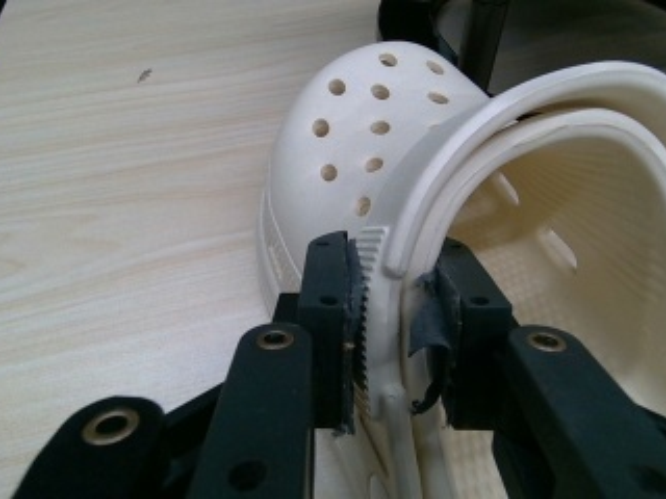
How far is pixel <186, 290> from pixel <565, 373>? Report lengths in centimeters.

Close to 16.3 centimeters.

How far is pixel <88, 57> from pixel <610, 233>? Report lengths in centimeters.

Close to 33.6 centimeters.

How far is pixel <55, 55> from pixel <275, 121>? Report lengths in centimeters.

Close to 18.0 centimeters.

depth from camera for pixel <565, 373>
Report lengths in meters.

Maybe 0.063 meters.

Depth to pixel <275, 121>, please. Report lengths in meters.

About 0.264 meters from the camera.

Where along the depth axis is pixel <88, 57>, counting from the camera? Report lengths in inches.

That's 12.4 inches.

